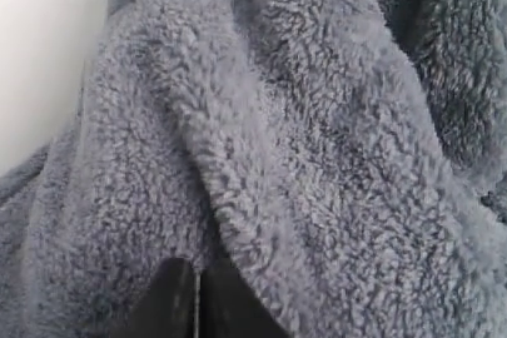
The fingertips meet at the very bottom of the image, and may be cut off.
Gripper-frame vertical error to the grey towel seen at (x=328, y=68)? Don't use digits.

up four centimetres

What is the lateral distance, with direction, from the gripper tips to the grey towel? Don't use digits.

right three centimetres

how far do I still have to push forward to be even with the grey towel
Don't use digits.

five centimetres

